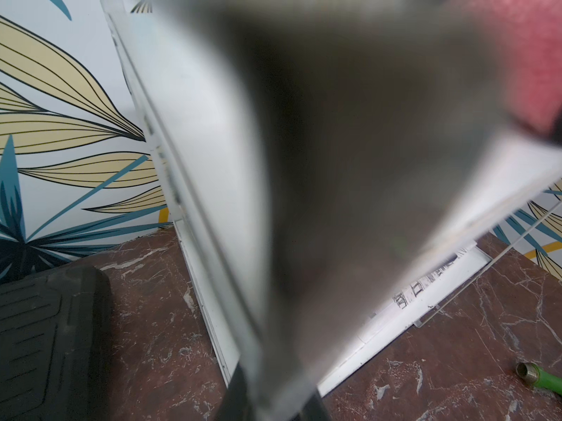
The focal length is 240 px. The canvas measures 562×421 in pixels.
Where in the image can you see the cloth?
[561, 55]

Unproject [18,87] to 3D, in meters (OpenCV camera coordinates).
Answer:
(-0.305, -0.134, 0.258)

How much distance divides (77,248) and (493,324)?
2.406 ft

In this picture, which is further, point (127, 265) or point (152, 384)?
point (127, 265)

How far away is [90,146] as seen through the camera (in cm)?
33.2

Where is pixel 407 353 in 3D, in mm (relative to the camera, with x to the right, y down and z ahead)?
(191, 203, 367)

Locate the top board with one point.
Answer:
[196, 109]

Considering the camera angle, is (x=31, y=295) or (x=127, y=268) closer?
(x=31, y=295)

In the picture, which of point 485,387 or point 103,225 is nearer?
point 485,387

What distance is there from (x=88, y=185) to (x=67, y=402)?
0.273 m

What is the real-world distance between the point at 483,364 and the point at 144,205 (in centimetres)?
61.1

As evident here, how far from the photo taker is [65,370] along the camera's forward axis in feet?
0.764

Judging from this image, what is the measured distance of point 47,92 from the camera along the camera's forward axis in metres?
0.275

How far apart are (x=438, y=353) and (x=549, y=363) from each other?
174mm

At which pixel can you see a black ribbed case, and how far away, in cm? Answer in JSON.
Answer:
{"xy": [6, 346], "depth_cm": 24.0}

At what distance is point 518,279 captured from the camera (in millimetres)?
491

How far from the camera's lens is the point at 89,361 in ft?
0.811

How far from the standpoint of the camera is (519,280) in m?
0.490

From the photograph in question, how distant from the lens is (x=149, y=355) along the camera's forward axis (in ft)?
1.045

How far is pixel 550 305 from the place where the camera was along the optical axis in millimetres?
459
